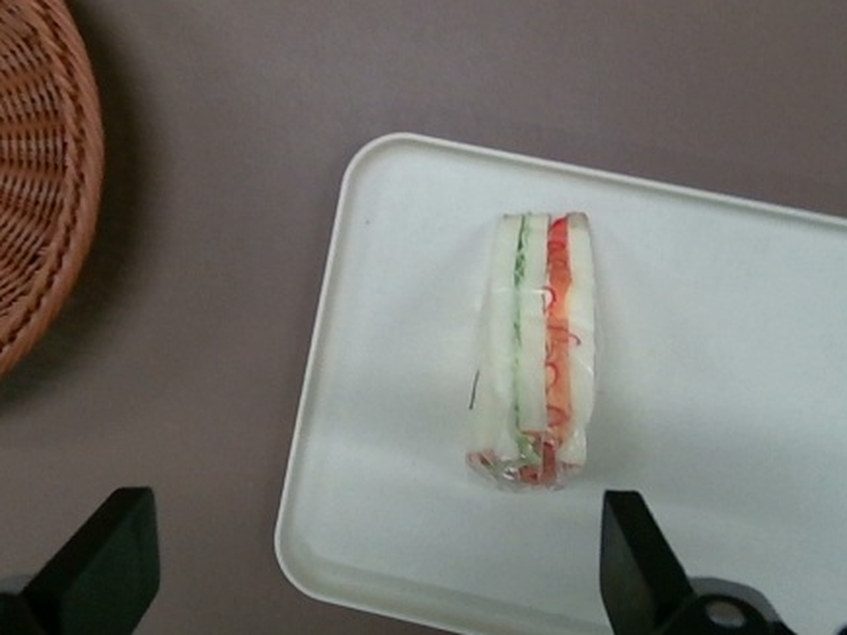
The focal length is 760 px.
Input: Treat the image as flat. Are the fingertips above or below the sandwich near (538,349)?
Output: below
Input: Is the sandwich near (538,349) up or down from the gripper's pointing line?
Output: down
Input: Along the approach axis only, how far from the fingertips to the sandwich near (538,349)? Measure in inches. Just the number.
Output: 7.2
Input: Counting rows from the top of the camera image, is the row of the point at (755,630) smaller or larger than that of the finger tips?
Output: larger
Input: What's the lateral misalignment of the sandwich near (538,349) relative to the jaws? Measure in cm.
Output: 5.8 to the right
